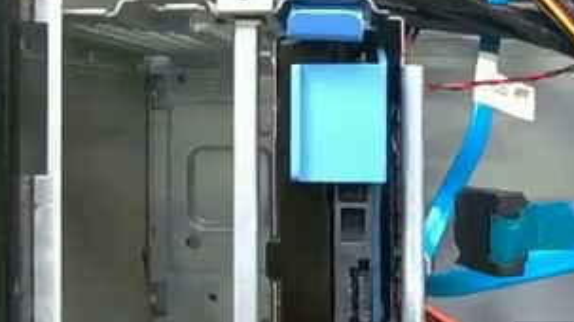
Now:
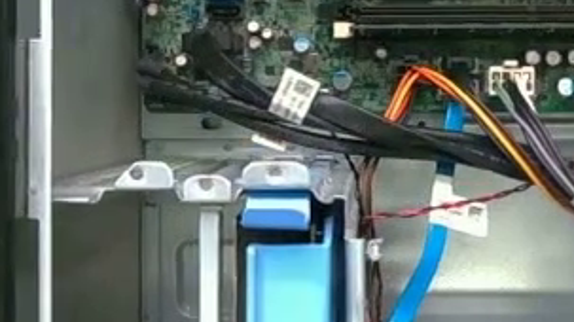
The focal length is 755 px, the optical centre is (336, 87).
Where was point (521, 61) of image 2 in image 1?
out of view
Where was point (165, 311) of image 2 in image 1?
[175, 224]
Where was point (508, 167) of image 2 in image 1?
[560, 41]
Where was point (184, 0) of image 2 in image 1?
out of view
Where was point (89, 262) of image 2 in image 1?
[96, 144]
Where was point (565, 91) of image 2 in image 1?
out of view
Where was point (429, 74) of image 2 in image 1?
out of view
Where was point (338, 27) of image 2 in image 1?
out of view
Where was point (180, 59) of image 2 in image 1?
out of view
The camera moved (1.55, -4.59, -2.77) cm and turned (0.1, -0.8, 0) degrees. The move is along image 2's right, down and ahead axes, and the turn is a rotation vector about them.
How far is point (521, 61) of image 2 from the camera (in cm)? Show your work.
Same point in image 1: out of view, so can't triangulate
Depth by eye ≈ 32.6 cm
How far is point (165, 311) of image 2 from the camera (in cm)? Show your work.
Same point in image 1: (175, 224)
Lens distortion: small
Without the rotation = (175, 224) rotated by (-0.1, 0.8, 0) degrees = (186, 225)
Parallax in y = 225 - 311 = -86 px
Pixels from centre = 225 - 87 = 138 px
Depth = (focal length × move down - pixels from centre × move ahead) / parallax = (755 × (-4.59) - 138 × (-2.77)) / (-86) = (-3465.45 - (-382.26)) / (-86) = -3083.19 / (-86) = 35.9 cm
